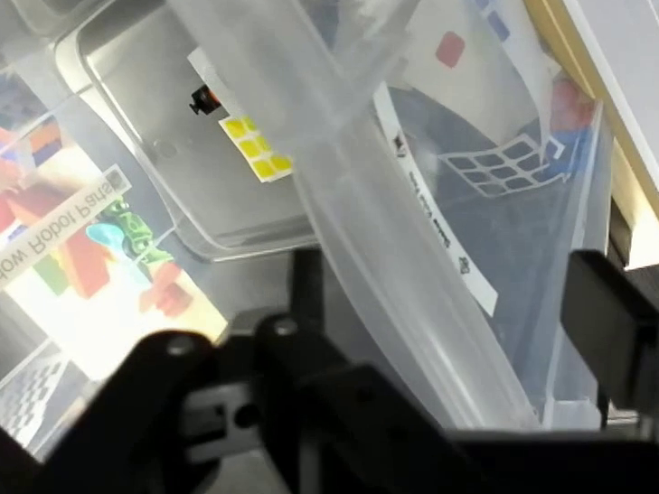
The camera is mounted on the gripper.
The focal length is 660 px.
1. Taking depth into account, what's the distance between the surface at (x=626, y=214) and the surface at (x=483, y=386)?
Approximately 35.2 centimetres
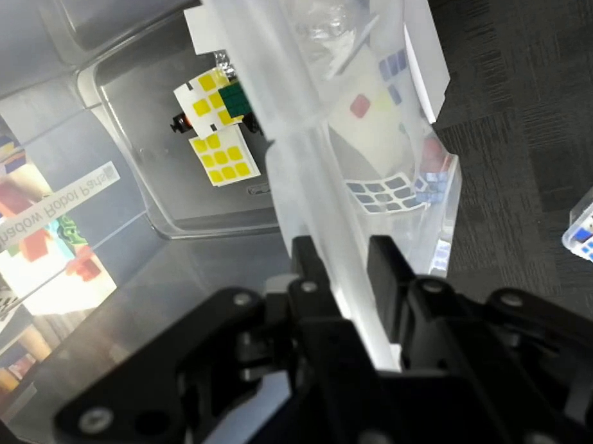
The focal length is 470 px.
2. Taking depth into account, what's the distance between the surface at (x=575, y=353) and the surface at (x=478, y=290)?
Approximately 166.2 centimetres
